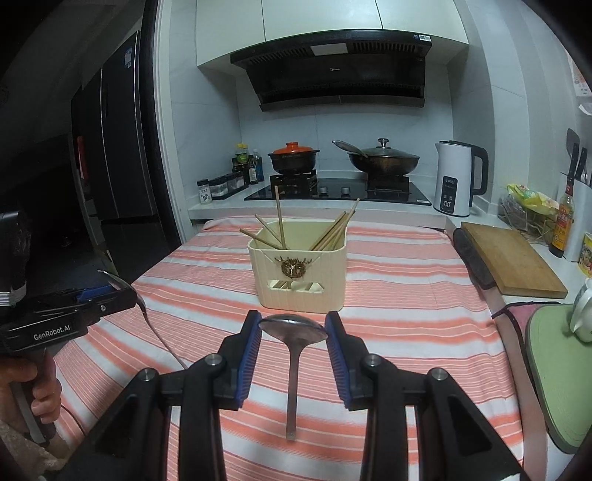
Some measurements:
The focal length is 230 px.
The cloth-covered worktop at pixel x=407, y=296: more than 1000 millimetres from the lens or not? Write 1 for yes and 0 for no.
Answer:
0
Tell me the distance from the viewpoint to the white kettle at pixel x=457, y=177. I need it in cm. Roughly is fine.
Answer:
Approximately 55 centimetres.
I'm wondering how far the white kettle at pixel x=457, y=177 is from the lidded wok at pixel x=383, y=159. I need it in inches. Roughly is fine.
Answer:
Close to 12 inches.
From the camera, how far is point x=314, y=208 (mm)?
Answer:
It's about 755 millimetres away.
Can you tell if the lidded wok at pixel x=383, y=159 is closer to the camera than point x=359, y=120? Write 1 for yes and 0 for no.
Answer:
1
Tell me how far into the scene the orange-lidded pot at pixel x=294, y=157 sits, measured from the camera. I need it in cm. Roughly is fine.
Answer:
Looks like 94 centimetres.
